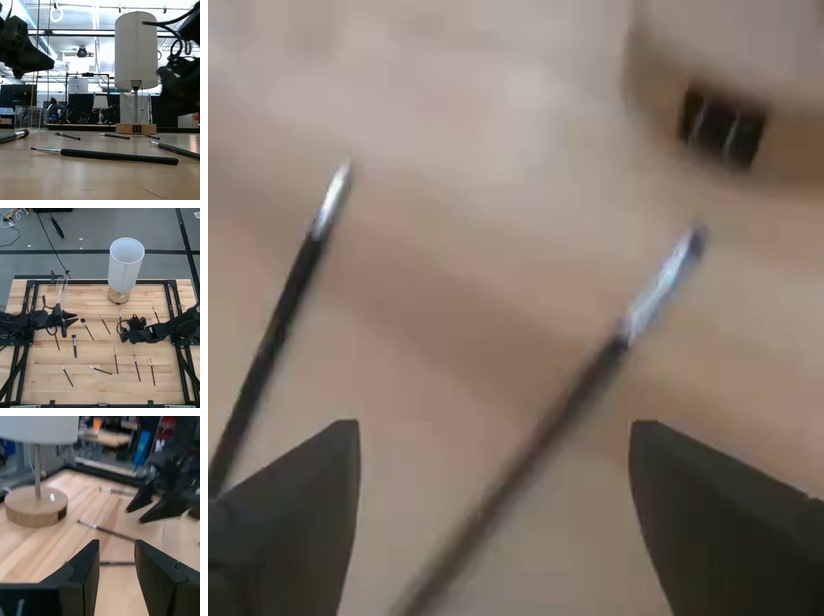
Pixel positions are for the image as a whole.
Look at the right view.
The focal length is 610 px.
the silver-collared brush near (542, 443) left/right of gripper: right
remaining stroke from the jaw tips to the silver-collared brush near (542, 443): 5.2 centimeters
